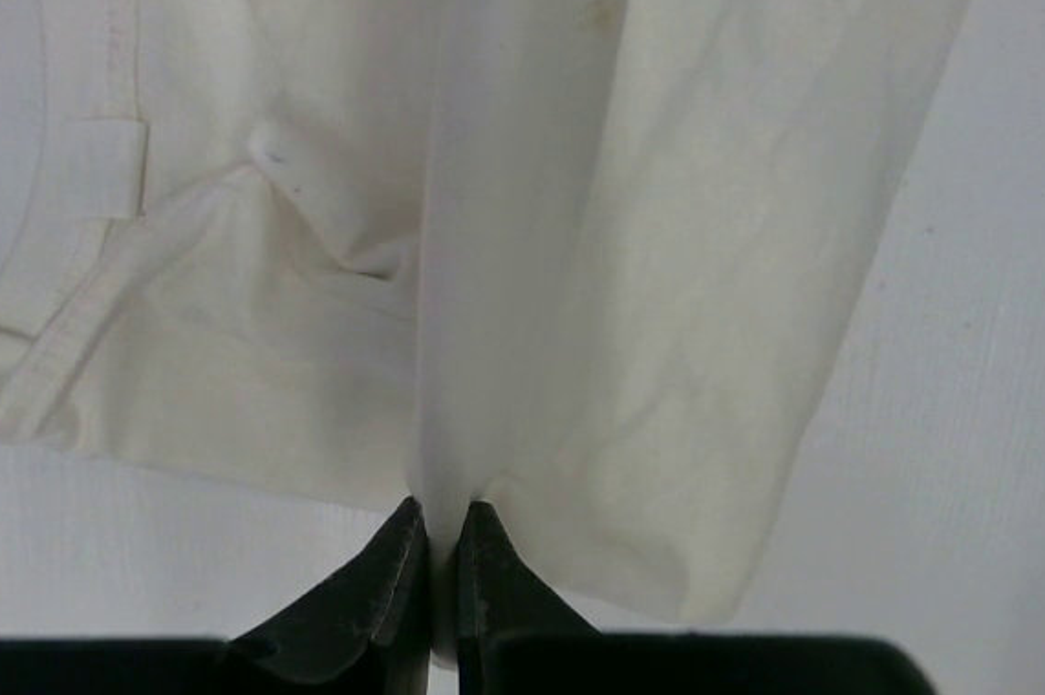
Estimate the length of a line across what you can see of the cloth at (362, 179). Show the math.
Physical size ~ 27.4 cm
Edge pixels: (65, 101), (854, 310)
Size in the image = sqrt((854 - 65)**2 + (310 - 101)**2) = 816 px
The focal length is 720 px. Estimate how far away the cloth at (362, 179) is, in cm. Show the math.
Depth = focal length * physical size / size in the image = 720 * 27.4 / 816 = 24.2 cm
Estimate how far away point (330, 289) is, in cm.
24.1
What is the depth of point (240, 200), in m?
0.230
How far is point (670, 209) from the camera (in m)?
0.246
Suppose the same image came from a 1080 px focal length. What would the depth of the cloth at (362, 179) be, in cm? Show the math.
Depth = focal length * physical size / size in the image = 1080 * 27.4 / 816 = 36.3 cm
